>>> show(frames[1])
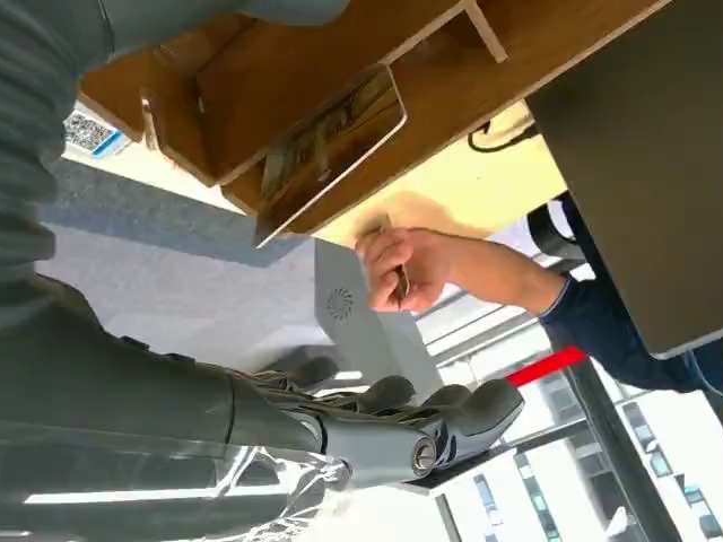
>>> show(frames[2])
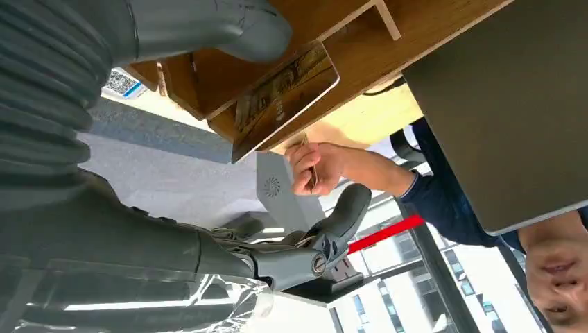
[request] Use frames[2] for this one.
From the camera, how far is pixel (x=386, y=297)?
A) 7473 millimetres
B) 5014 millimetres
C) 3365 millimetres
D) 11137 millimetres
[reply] C
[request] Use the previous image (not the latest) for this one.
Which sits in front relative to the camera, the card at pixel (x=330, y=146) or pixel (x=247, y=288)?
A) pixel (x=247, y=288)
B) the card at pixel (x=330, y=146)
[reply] B
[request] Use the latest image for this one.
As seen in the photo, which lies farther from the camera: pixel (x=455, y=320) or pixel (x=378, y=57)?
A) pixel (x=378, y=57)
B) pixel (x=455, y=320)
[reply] B
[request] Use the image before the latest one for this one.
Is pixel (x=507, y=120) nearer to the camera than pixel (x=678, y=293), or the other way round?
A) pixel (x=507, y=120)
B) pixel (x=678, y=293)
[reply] B
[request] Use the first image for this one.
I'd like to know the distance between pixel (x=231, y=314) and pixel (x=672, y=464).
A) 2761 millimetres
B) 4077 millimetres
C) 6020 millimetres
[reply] A
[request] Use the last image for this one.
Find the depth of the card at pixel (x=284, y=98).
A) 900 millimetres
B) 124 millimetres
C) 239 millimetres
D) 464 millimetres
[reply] B
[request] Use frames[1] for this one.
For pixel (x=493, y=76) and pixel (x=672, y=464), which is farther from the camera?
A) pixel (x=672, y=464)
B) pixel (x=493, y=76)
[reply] A
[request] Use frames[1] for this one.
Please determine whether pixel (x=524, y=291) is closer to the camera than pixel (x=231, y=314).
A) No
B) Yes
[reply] B
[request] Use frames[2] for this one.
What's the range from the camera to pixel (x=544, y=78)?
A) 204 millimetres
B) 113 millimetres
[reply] A
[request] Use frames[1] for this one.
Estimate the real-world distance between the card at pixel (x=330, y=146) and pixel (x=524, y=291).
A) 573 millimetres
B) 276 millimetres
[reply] A
